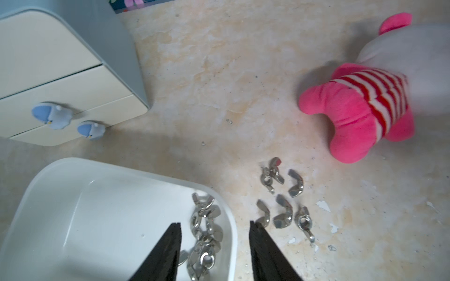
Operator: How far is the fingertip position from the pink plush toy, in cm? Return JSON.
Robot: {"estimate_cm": 24.0}
